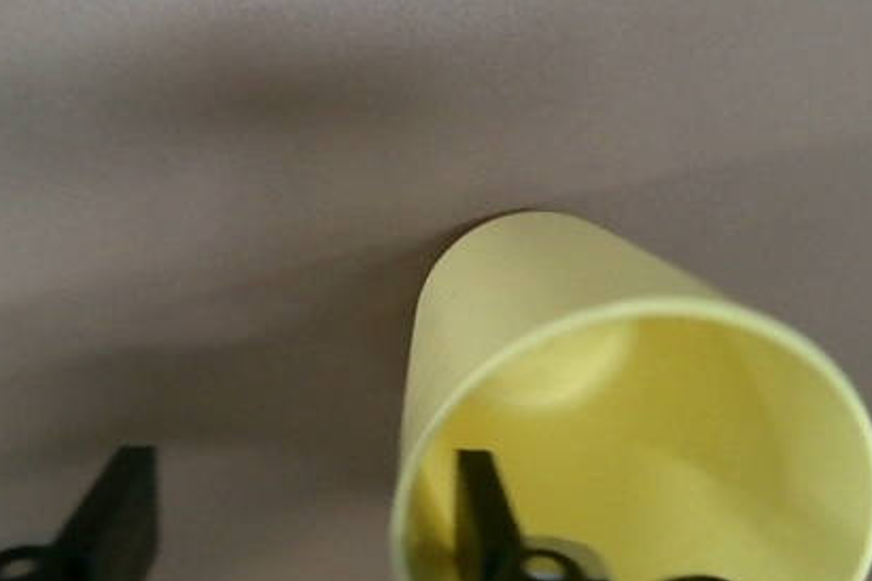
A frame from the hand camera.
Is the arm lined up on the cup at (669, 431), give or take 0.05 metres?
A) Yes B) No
B)
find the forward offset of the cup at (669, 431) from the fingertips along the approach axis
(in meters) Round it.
0.02 metres
